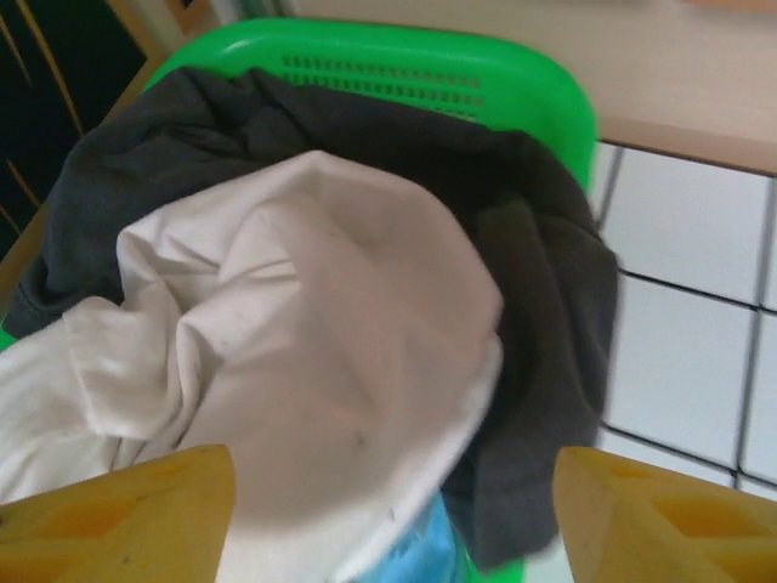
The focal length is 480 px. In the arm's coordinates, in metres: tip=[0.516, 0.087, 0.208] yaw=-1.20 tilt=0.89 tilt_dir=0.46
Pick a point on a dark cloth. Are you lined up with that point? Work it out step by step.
Dark cloth: at (546, 317)
Where the gripper would land if lowered vertically: (412, 484)
Error right in the picture ~ 0.046 m
Error up in the picture ~ 0.053 m
Picture right, in the arm's axes = (cos(yaw), sin(yaw)) = (cos(-1.20), sin(-1.20)) = (0.362, -0.932)
Picture up, in the arm's axes = (-sin(yaw), cos(yaw)) = (0.932, 0.362)
Move = error right * picture right + error up * picture up = 0.046 * (0.362, -0.932) + 0.053 * (0.932, 0.362) = (0.066, -0.024) m
Target = tip + move = (0.516, 0.087) + (0.066, -0.024) = (0.582, 0.063) m
Length of the move = sqrt(0.066**2 + (-0.024)**2) = 0.070 m
Lined up (within 0.02 m)? 0.070 >= 0.02, so no
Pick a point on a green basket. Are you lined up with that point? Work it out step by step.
Green basket: at (486, 85)
Where the gripper would land if lowered vertically: (412, 484)
Error right in the picture ~ 0.043 m
Error up in the picture ~ 0.212 m
Picture right, in the arm's axes = (cos(yaw), sin(yaw)) = (cos(-1.20), sin(-1.20)) = (0.362, -0.932)
Picture up, in the arm's axes = (-sin(yaw), cos(yaw)) = (0.932, 0.362)
Move = error right * picture right + error up * picture up = 0.043 * (0.362, -0.932) + 0.212 * (0.932, 0.362) = (0.213, 0.037) m
Target = tip + move = (0.516, 0.087) + (0.213, 0.037) = (0.729, 0.124) m
Length of the move = sqrt(0.213**2 + 0.037**2) = 0.216 m
Lined up (within 0.02 m)? 0.216 >= 0.02, so no
